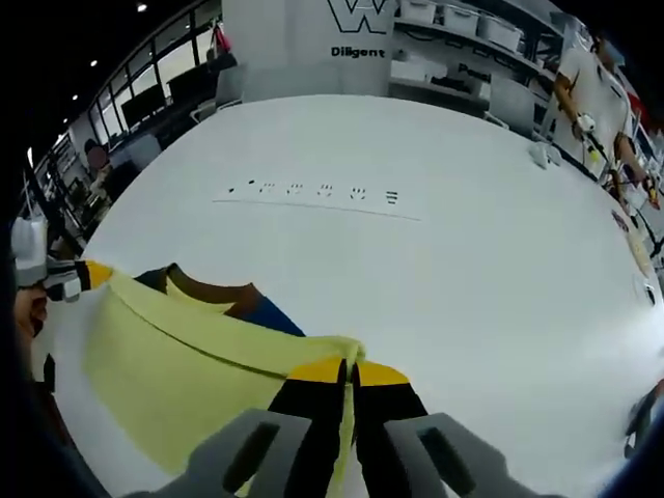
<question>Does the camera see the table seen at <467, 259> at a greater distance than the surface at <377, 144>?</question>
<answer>no</answer>
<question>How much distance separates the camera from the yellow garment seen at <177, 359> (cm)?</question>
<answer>13.7 centimeters</answer>
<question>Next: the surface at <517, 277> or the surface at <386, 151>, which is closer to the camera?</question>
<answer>the surface at <517, 277></answer>
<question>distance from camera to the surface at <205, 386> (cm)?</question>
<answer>12.7 centimeters</answer>
